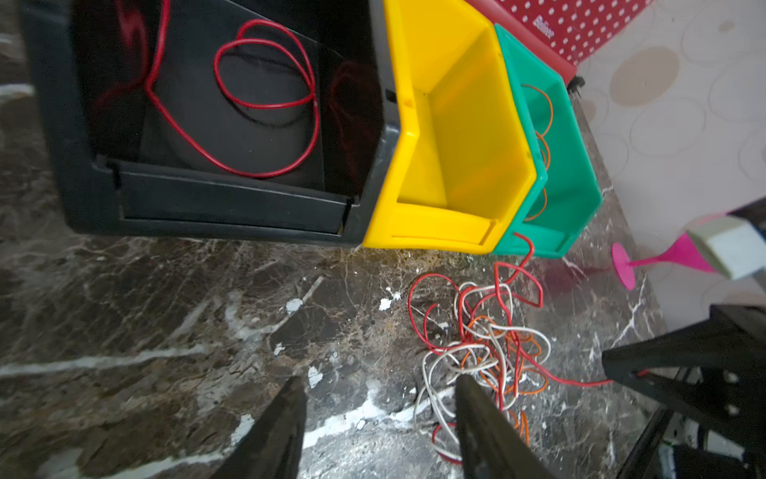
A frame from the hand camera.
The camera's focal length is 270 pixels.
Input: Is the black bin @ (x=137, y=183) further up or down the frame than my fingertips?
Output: up
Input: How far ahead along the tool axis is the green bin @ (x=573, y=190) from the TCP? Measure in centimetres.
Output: 20.0 centimetres
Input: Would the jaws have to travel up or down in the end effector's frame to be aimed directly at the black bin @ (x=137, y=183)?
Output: up
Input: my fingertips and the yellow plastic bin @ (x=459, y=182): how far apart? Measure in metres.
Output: 0.191 metres
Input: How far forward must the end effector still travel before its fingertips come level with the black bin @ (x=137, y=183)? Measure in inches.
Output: 1.4 inches
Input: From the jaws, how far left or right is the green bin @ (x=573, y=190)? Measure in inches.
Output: 7.7 inches right
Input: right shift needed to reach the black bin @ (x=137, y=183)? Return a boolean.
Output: false
